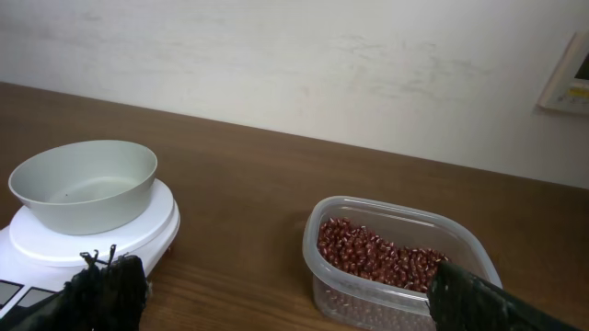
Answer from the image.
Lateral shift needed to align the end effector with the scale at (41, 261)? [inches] Left 8.4 inches
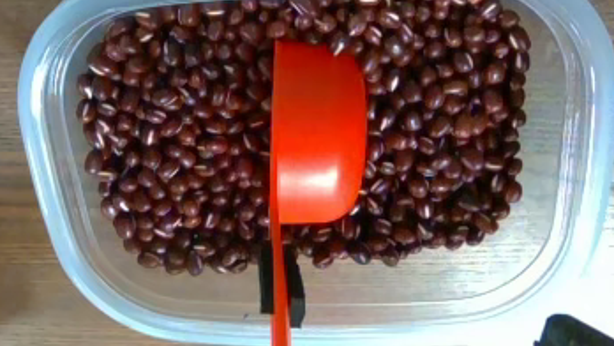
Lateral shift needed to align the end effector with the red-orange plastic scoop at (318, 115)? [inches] Right 0.6 inches
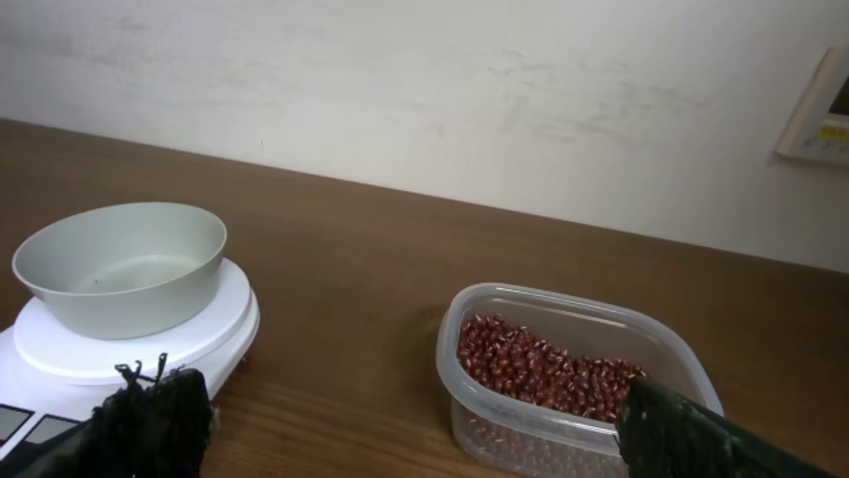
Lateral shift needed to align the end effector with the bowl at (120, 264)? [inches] Left 9.2 inches
